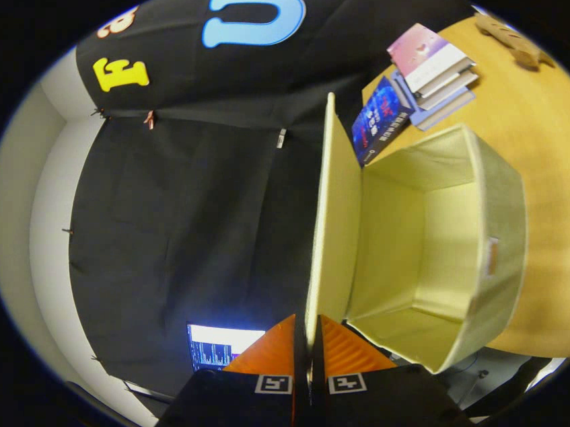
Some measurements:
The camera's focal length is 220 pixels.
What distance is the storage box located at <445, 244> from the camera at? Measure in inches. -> Approximately 11.5 inches
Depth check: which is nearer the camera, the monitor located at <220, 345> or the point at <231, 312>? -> The monitor located at <220, 345>
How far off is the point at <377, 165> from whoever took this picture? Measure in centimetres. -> Approximately 29.4 centimetres
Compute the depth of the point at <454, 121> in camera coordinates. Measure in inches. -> Approximately 12.0 inches
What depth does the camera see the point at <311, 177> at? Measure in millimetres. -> Approximately 1061 millimetres
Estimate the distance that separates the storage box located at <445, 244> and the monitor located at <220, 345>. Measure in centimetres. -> Approximately 91.7 centimetres
